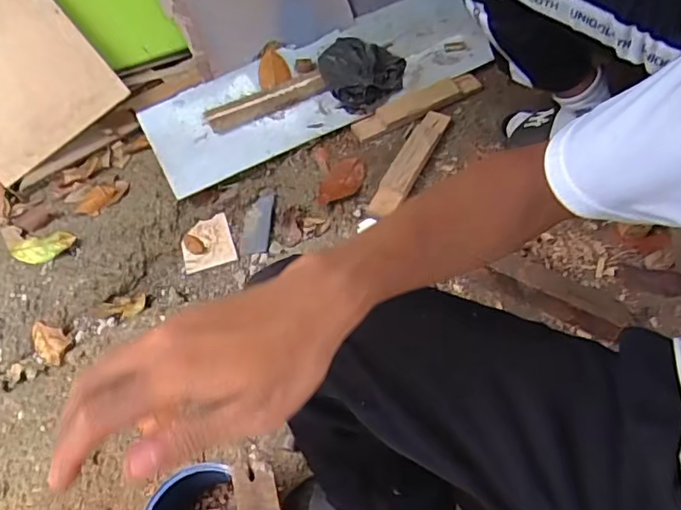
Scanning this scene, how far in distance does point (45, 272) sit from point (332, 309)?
944mm

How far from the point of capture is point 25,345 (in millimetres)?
972

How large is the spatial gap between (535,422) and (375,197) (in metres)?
0.641

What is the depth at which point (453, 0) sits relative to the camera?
1.369 m

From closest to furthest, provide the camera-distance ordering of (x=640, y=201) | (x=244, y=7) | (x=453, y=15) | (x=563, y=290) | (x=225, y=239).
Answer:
(x=640, y=201), (x=563, y=290), (x=225, y=239), (x=244, y=7), (x=453, y=15)

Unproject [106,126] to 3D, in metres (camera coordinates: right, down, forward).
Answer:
(-0.506, -0.279, 1.186)

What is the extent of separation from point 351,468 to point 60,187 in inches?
33.70

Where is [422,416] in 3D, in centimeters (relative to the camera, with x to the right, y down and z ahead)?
(6.4, 12.7, 43.0)

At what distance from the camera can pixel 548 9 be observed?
761 mm

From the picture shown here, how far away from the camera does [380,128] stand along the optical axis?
1.163m

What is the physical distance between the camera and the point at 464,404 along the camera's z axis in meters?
0.438

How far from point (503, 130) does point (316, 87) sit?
0.418 m

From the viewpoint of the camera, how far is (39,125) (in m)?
1.137

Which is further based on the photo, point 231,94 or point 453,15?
point 453,15

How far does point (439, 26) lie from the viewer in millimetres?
1335

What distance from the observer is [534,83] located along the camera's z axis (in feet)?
3.112

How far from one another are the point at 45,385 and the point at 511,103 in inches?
41.22

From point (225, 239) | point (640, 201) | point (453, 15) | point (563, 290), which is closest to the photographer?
point (640, 201)

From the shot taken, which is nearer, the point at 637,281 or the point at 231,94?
the point at 637,281

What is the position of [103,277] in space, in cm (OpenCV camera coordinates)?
(-44.6, 4.3, 103.2)

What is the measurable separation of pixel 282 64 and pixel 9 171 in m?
0.617

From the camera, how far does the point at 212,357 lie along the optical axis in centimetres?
25.5

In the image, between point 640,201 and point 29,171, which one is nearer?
point 640,201
